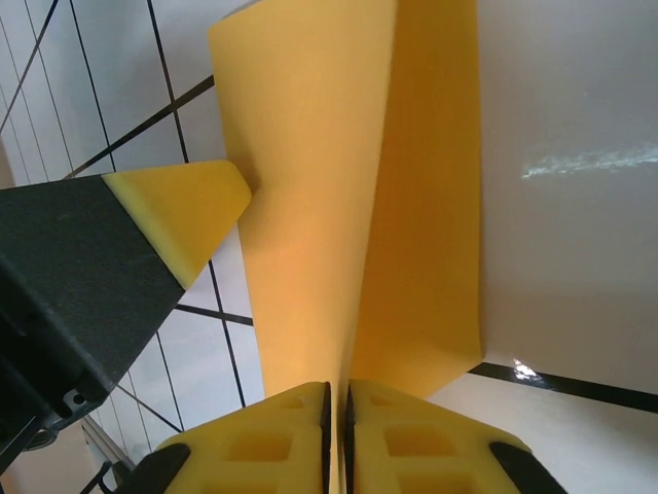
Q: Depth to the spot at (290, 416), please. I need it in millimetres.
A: 72 mm
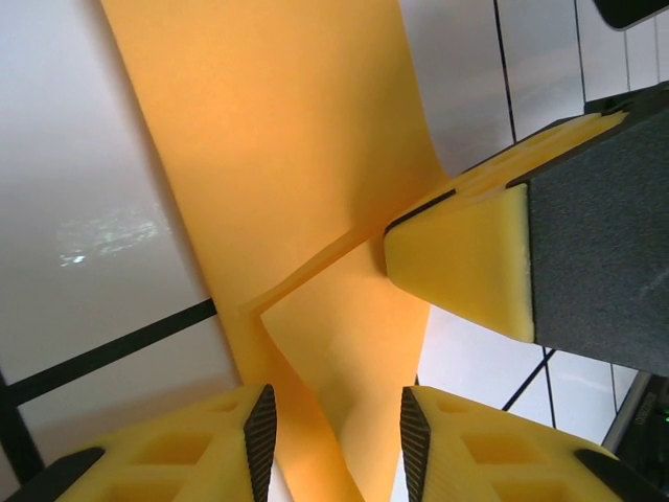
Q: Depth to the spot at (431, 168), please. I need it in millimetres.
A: 146 mm
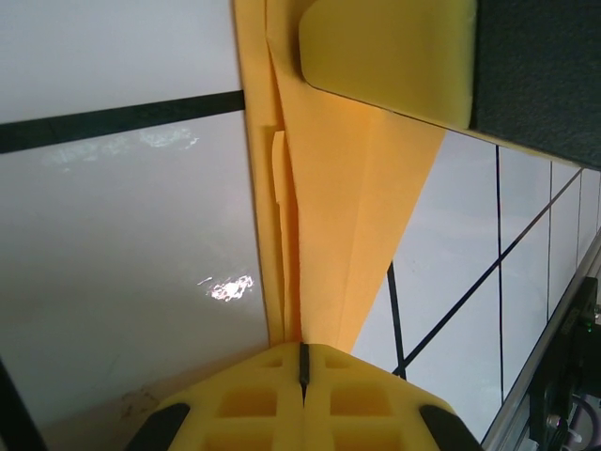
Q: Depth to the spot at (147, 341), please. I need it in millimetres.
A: 70 mm
